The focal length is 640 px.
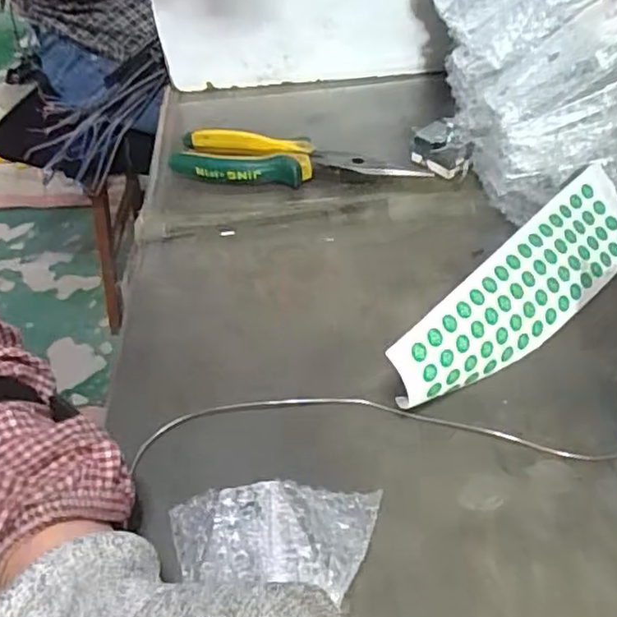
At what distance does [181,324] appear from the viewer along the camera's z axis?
391mm

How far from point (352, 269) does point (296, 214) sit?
6.6cm

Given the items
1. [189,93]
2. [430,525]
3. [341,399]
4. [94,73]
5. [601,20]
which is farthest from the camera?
[94,73]

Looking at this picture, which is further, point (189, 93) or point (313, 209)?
point (189, 93)

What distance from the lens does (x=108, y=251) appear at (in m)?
1.271

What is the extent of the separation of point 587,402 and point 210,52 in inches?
17.24

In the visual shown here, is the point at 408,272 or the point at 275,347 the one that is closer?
the point at 275,347

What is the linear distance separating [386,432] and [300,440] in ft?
0.152

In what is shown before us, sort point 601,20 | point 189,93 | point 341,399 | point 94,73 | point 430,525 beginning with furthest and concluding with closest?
point 94,73 > point 189,93 > point 601,20 > point 341,399 > point 430,525

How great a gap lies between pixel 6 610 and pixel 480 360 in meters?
0.242

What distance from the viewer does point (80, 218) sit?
1.732 metres

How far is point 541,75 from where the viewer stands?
1.305 feet

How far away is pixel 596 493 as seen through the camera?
306mm

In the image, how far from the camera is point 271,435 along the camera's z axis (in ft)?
1.129

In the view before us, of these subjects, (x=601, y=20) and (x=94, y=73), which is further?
(x=94, y=73)

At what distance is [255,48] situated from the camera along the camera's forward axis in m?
0.573

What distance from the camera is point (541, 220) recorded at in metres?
0.383

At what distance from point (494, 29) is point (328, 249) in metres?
0.183

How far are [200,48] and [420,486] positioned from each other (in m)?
0.438

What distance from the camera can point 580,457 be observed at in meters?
0.319

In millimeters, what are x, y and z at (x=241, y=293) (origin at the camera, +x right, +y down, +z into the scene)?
(-44, -10, 420)

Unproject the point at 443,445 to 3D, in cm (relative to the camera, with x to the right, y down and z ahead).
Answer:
(7.1, 7.2, 33.0)

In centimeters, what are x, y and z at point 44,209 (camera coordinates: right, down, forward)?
(-71.4, -26.9, 174.7)
